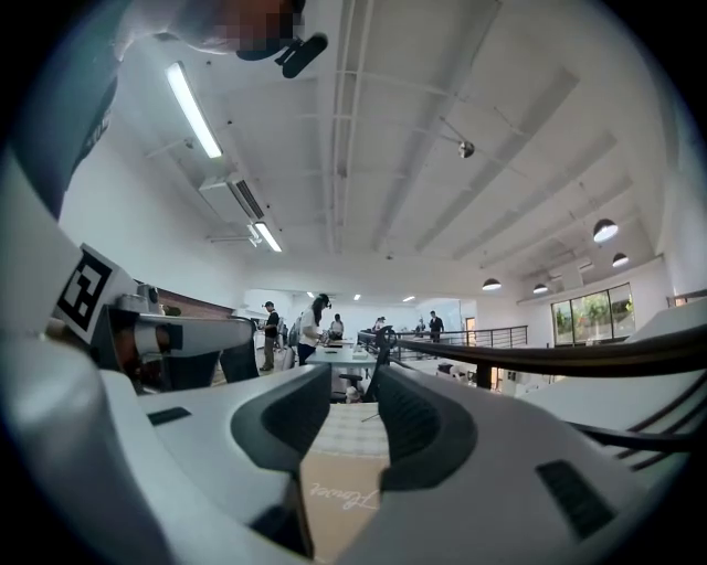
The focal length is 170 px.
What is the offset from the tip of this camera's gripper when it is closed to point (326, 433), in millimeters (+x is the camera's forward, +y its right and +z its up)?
(353, -96, -471)

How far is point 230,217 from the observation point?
2.42 m

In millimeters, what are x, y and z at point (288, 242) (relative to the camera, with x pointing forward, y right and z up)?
(4478, -1917, 1183)

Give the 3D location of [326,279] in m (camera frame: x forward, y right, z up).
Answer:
(4.785, -0.862, 0.110)

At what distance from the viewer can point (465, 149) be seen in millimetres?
1317

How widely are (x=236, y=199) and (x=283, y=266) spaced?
283.3cm

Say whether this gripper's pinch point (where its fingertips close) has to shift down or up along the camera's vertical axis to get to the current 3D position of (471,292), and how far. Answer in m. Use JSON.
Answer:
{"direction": "down", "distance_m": 0.267}

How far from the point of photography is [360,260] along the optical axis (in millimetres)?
4964

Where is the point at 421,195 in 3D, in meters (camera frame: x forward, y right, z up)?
(3.085, 1.358, 1.824)

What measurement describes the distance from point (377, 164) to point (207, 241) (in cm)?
401.3

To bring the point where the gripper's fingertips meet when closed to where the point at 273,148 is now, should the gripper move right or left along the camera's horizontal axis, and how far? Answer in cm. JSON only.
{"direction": "left", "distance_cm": 123.1}

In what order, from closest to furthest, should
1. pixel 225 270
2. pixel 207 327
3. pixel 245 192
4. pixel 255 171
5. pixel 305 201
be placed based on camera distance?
pixel 207 327 → pixel 245 192 → pixel 255 171 → pixel 305 201 → pixel 225 270

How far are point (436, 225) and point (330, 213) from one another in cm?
274.7

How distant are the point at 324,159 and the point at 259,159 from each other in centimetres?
108.3

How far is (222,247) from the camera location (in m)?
3.61

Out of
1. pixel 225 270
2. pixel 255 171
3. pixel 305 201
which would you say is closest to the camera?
pixel 255 171

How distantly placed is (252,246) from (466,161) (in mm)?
5413

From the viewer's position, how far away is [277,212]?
3315mm

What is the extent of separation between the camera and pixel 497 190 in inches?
98.28

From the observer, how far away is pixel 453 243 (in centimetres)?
448.7

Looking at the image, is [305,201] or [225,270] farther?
[225,270]

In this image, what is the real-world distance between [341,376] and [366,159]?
306.8 cm

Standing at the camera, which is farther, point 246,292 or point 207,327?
point 246,292

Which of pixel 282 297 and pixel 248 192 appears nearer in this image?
pixel 248 192

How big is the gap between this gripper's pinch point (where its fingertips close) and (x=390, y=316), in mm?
5388

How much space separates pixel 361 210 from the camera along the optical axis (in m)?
3.51

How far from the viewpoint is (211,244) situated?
320.1 centimetres
